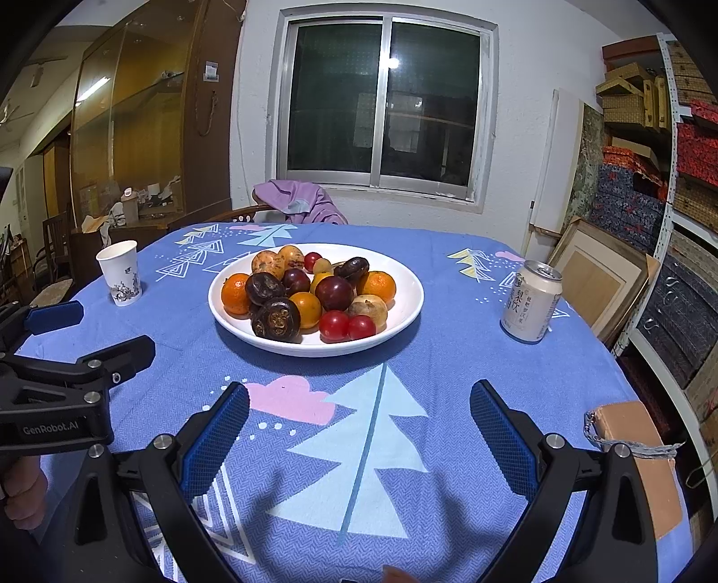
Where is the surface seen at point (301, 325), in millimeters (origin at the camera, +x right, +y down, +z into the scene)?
(-58, 19, 268)

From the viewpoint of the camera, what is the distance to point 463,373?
10.11 inches

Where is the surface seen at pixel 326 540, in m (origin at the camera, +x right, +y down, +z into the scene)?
(-0.021, 0.141, 0.121)

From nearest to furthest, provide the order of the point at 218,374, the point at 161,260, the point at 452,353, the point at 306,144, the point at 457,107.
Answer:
the point at 218,374
the point at 452,353
the point at 161,260
the point at 457,107
the point at 306,144

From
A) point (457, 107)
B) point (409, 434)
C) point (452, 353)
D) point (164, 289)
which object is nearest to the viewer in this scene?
point (409, 434)

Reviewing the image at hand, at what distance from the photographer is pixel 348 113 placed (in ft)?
4.065

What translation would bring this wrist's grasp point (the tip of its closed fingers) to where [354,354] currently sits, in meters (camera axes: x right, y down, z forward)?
(-0.007, 0.011, 0.142)

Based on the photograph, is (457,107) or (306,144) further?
(306,144)

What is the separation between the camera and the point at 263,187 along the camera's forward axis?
1109mm

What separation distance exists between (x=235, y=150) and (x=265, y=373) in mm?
1479

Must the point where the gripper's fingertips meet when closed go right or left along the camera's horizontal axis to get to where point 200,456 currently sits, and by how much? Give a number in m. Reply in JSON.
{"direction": "left", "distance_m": 0.046}

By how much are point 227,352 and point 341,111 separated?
1.478 m

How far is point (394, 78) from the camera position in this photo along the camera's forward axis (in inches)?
42.78

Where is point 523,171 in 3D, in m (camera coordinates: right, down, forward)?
(0.848, -0.701, 1.138)

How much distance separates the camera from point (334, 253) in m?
0.426

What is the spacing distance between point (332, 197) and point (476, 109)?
3.109ft

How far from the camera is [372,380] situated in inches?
9.62

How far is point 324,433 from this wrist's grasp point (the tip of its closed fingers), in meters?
0.091

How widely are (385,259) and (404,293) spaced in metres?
0.078

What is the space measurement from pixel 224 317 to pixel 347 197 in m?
1.249

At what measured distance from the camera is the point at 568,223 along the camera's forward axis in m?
1.175

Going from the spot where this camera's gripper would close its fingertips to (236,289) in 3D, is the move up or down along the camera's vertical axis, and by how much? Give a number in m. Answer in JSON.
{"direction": "up", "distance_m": 0.054}

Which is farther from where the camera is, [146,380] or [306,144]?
[306,144]

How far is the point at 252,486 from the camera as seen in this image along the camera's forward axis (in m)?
0.147

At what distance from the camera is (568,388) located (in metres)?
0.230

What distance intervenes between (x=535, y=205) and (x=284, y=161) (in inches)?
55.83
